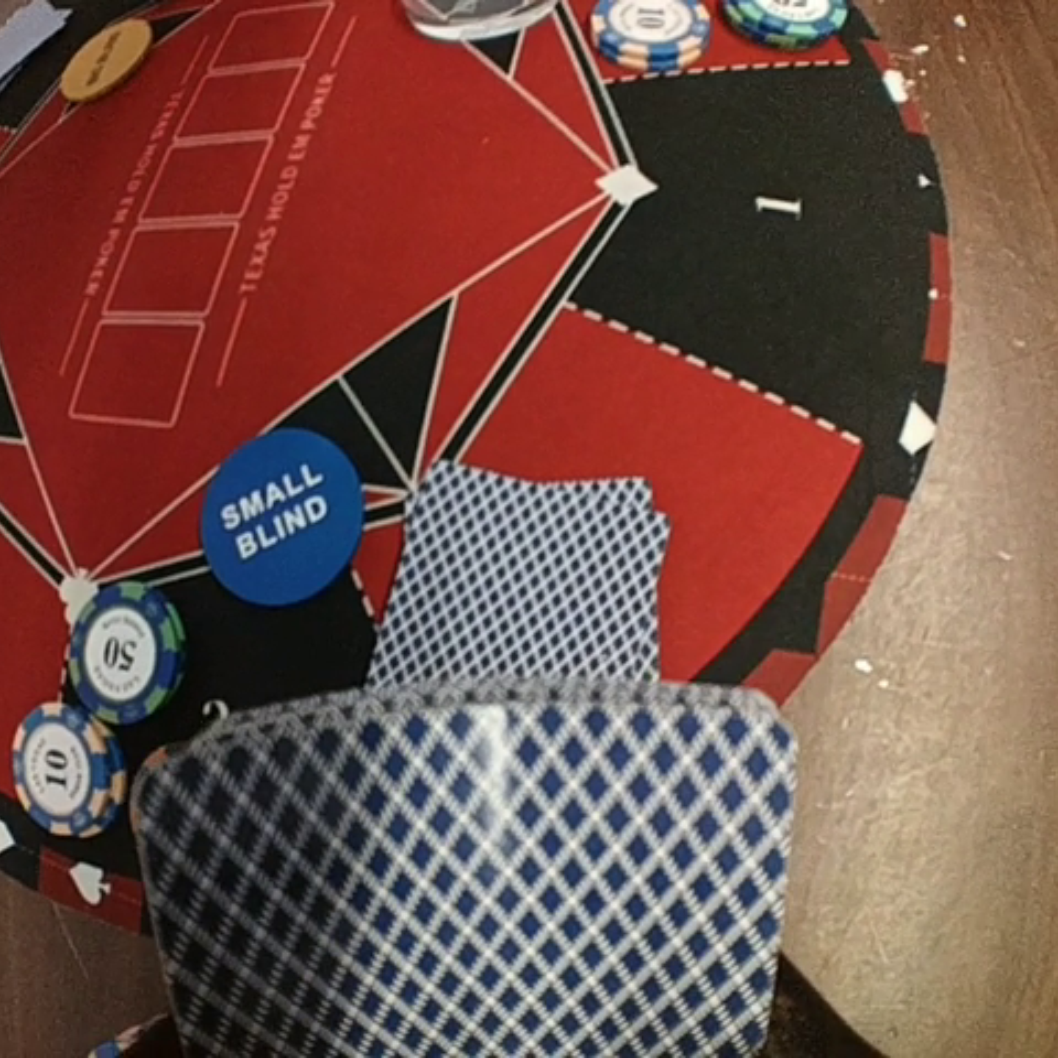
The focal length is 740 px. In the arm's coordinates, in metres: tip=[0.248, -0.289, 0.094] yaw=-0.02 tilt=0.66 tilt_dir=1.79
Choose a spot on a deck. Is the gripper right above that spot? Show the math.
Deck: pixel (466, 884)
Going straight down, the gripper lands at: (504, 936)
Gap right in the picture ≈ 0.004 m
Gap up in the picture ≈ 0.017 m
Picture right, in the arm's axes = (cos(yaw), sin(yaw)) = (cos(-0.02), sin(-0.02)) = (1.000, -0.020)
Picture up, in the arm's axes = (-sin(yaw), cos(yaw)) = (0.020, 1.000)
Move = gap right * picture right + gap up * picture up = 0.004 * (1.000, -0.020) + 0.017 * (0.020, 1.000) = (0.004, 0.017) m
Goal = tip + move = (0.248, -0.289) + (0.004, 0.017) = (0.252, -0.272) m
Distance to move = sqrt(0.004^2 + 0.017^2) = 0.017 m
Lined up (within 0.02 m)? 0.017 < 0.02, so yes
